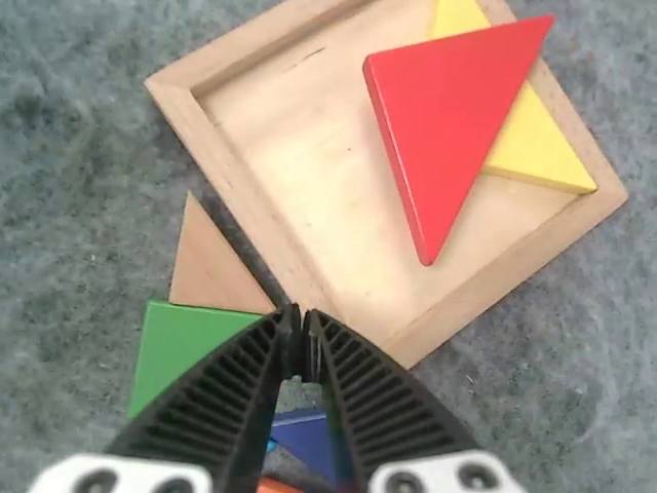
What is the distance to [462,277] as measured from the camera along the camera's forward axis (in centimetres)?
17.1

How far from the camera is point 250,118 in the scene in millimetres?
164

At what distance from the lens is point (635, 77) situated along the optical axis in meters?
0.193

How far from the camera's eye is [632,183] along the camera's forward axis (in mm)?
188

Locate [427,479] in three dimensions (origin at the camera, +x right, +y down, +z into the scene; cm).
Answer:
(1.6, 3.8, 7.4)

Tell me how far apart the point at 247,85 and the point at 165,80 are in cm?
2.8

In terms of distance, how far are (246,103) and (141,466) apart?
4.87 inches

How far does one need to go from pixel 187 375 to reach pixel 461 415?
112 mm

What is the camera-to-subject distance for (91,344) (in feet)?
0.498

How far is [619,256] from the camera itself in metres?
0.184

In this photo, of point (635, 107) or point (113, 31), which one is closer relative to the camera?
point (113, 31)

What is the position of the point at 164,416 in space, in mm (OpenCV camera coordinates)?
(-30, 33, 87)

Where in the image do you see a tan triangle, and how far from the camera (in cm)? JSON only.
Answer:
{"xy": [205, 269], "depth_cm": 15.2}

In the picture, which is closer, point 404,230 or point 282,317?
point 282,317

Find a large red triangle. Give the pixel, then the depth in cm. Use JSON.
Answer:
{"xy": [446, 114], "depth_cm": 16.0}

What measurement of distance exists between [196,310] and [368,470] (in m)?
0.088

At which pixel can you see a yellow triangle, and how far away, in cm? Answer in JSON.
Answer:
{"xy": [540, 153], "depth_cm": 17.4}

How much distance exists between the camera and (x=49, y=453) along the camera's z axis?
0.483 ft

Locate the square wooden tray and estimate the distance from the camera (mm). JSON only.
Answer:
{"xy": [195, 114], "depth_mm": 156}

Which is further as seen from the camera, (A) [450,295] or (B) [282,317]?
(A) [450,295]

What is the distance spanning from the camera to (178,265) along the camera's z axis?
0.495ft
